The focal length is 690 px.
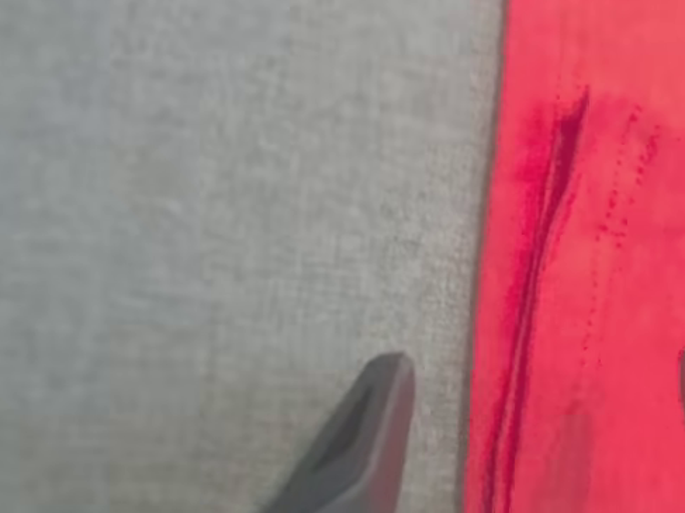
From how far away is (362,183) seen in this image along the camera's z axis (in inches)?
5.29

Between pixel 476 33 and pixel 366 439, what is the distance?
95 millimetres

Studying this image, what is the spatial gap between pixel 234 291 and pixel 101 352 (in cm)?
2.2

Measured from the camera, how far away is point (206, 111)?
0.444ft

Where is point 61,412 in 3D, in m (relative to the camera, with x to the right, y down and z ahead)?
(-0.042, 0.025, 0.121)

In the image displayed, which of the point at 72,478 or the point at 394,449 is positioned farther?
the point at 72,478

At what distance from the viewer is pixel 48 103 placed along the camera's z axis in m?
0.13

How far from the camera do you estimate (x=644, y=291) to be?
0.425 ft

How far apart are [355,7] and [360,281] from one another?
0.181 feet

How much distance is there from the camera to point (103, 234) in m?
0.13

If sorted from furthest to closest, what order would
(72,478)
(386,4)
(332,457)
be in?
(386,4) > (72,478) > (332,457)

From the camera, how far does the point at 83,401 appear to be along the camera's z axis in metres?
0.12

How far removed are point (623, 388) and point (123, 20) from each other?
0.368 feet

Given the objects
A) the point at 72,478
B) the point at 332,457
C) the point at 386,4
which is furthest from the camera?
the point at 386,4

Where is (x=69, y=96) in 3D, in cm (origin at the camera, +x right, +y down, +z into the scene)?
(-4.3, -2.6, 13.5)

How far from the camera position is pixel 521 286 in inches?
5.07

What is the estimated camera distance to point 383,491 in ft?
0.28

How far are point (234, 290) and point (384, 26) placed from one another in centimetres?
6.0

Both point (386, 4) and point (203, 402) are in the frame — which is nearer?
point (203, 402)

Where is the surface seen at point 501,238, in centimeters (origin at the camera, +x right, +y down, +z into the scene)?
(3.0, -0.4, 13.1)

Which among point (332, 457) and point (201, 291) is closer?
point (332, 457)

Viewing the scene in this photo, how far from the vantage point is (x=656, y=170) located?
13.0 centimetres

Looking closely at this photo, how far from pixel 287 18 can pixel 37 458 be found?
8.7cm
